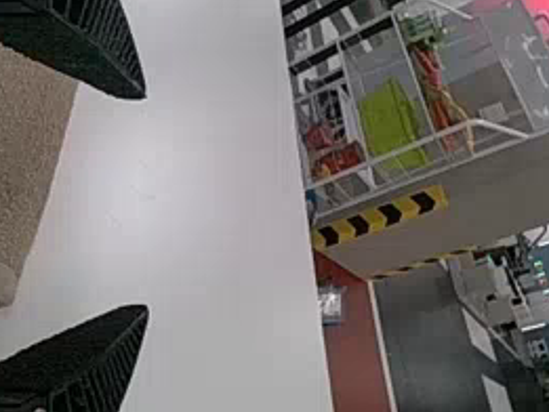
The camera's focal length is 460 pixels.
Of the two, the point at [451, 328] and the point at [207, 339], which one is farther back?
point at [451, 328]

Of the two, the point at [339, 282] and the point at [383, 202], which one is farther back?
point at [339, 282]

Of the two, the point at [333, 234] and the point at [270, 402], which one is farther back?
point at [333, 234]

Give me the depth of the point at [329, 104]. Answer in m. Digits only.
2.56

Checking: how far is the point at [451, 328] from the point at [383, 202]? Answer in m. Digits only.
3.83

